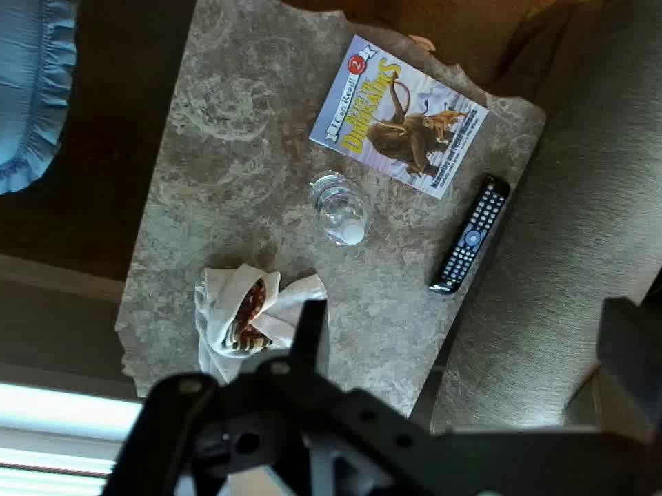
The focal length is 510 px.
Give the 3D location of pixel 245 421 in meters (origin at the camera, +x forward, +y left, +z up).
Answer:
(0.113, 0.019, -0.038)

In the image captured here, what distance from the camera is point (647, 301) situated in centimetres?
88.9

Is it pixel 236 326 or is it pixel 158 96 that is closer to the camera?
pixel 236 326

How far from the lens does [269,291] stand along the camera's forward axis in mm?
768

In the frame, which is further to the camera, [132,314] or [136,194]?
[136,194]

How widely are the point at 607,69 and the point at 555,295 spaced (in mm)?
332

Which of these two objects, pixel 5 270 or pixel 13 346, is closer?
pixel 13 346

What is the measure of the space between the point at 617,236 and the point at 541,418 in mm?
328

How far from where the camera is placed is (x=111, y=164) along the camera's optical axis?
1283 millimetres

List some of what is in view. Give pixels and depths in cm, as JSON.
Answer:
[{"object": "sofa", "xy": [563, 213], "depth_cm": 72.8}, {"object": "remote", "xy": [470, 233], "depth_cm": 81.6}, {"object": "desk", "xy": [223, 200], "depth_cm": 75.5}]

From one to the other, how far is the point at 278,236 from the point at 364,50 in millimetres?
297

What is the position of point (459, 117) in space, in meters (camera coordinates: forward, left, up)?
(0.750, -0.194, 0.197)

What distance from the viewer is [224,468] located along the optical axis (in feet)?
0.376

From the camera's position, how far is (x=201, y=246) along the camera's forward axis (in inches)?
30.52

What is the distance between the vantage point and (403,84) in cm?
72.4

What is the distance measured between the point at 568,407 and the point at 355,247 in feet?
1.431

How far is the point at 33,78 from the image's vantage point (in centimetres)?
77.0

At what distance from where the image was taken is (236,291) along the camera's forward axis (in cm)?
75.5
